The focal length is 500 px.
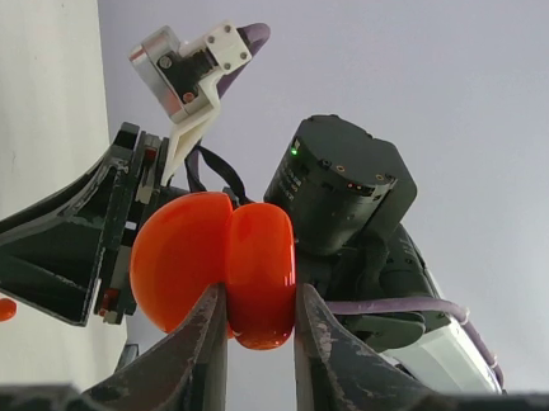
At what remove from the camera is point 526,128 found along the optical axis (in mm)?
876

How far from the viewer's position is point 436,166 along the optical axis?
0.86 metres

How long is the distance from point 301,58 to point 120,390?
781 millimetres

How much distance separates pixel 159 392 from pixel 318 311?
5.2 cm

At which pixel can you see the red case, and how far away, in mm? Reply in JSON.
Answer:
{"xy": [216, 265], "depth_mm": 144}

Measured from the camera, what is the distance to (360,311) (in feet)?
0.92

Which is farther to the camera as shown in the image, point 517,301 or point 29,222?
point 517,301

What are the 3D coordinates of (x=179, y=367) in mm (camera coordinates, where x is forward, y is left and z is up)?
(84, 16, -28)

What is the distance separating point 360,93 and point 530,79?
304 mm

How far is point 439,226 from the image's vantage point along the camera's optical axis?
2.904ft

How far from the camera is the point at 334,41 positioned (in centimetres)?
80.7

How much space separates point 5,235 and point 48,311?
0.05m

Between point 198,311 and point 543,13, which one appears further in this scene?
point 543,13

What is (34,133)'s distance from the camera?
0.41 meters

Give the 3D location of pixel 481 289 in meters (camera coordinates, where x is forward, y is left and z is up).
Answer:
(0.917, -0.384, -0.157)

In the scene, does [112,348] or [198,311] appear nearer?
[198,311]

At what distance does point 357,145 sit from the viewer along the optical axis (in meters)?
0.26

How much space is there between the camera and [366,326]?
287 millimetres
